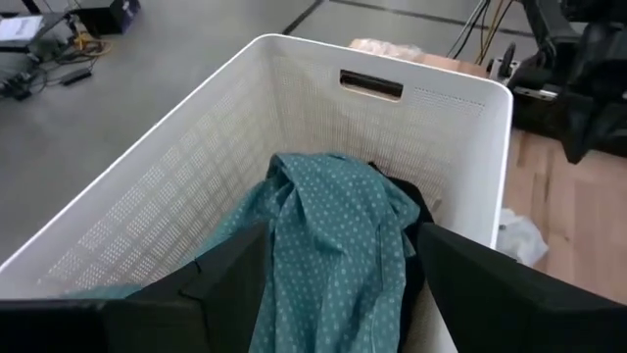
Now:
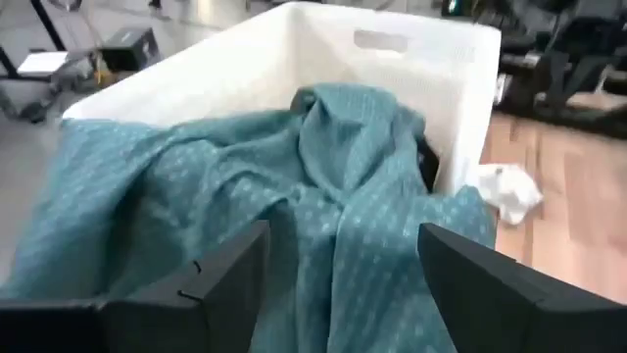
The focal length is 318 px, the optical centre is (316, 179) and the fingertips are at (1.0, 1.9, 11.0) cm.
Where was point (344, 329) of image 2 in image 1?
out of view
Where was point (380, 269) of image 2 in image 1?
out of view
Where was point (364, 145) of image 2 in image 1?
[348, 275]
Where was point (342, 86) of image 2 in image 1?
[321, 171]
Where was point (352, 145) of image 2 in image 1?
[331, 271]
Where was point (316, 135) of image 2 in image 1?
[294, 238]
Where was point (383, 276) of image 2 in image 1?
out of view
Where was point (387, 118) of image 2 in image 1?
[373, 220]
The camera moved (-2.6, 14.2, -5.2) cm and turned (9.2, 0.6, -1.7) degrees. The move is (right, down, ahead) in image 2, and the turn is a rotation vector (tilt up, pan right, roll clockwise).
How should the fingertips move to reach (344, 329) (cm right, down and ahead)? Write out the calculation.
In image 1: out of view, so can't triangulate
Estimated depth ≈ 16.4 cm
Right of the camera = (x − centre x) × depth ÷ focal length = (344 − 316) × 16.4 ÷ 318 = 1.4 cm
Down from the camera = (y − centre y) × depth ÷ focal length = (329 − 179) × 16.4 ÷ 318 = 7.7 cm
From the fingertips = (right, down, depth) − fingertips = (1.4, 7.7, 16.4) − (1.0, 1.9, 11.0) = (0.4, 5.8, 5.4) cm
Between the fingers? no
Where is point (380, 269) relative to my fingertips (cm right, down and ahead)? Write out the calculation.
In image 1: out of view, so can't triangulate
Estimated depth ≈ 16.1 cm
Right of the camera = (x − centre x) × depth ÷ focal length = (380 − 316) × 16.1 ÷ 318 = 3.2 cm
Down from the camera = (y − centre y) × depth ÷ focal length = (269 − 179) × 16.1 ÷ 318 = 4.6 cm
From the fingertips = (right, down, depth) − fingertips = (3.2, 4.6, 16.1) − (1.0, 1.9, 11.0) = (2.2, 2.7, 5.1) cm
Between the fingers? no
